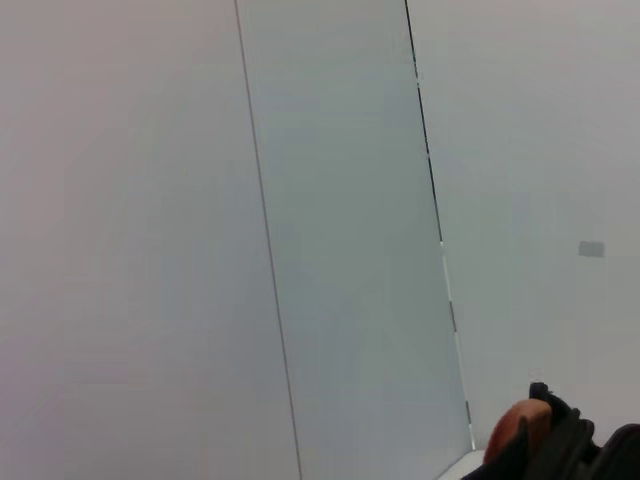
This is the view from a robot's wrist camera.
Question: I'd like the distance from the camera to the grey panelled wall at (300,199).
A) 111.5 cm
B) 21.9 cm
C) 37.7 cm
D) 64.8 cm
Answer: D

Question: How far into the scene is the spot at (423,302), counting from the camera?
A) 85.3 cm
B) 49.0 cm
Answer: A

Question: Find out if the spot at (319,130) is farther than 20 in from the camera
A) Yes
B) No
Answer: A

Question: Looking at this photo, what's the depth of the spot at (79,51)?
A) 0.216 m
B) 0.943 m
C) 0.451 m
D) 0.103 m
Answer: C

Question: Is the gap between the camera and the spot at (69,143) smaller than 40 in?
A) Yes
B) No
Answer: A

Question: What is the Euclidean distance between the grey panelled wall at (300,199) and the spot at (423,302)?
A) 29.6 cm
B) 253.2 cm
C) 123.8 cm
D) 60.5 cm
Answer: A

